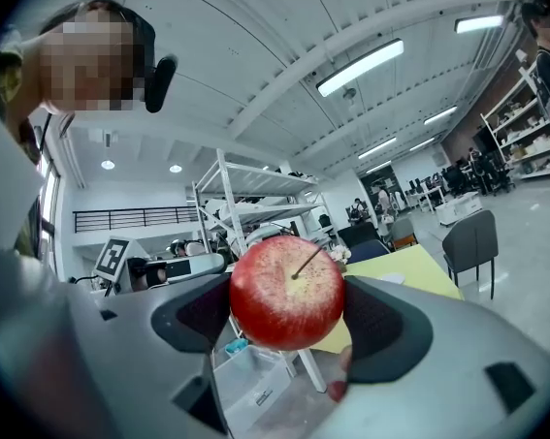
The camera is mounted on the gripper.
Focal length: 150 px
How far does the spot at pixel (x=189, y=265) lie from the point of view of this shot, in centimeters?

16.8cm

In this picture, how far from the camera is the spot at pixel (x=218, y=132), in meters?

1.928m

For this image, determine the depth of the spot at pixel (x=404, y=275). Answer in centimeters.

54.7cm

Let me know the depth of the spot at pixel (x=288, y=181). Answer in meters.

2.133m

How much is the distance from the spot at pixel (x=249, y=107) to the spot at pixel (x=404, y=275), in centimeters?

237.4cm

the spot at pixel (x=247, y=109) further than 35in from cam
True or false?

True

